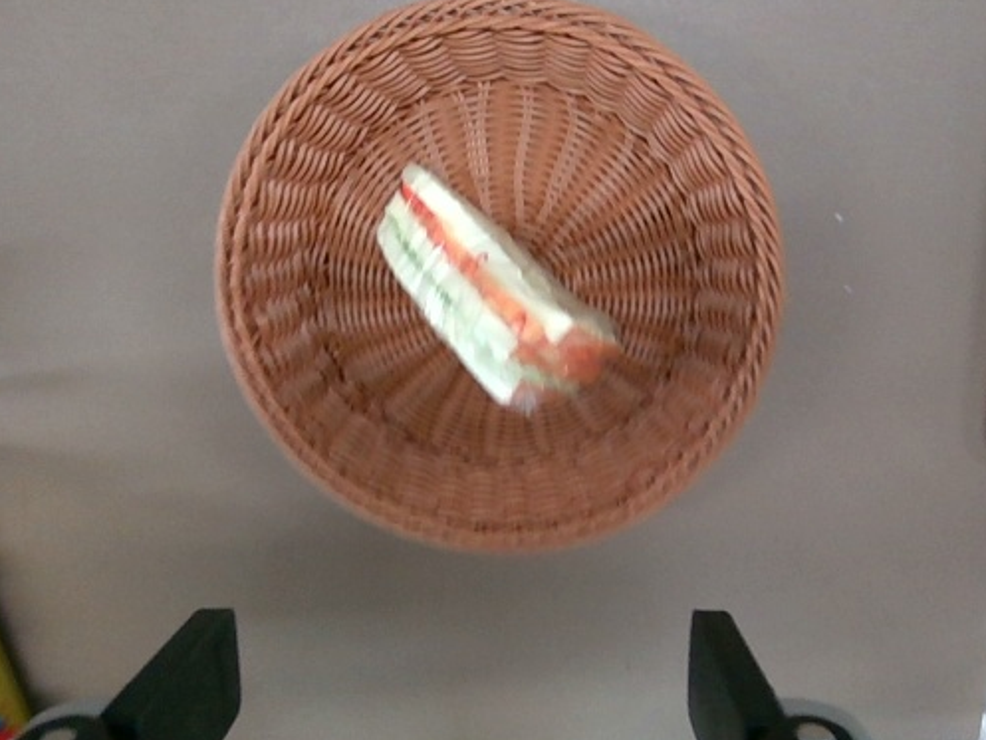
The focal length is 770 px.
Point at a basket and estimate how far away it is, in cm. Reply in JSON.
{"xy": [316, 423], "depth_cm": 44.1}
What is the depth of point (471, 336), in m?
0.35
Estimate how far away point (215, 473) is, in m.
0.49
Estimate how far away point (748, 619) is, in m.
0.53
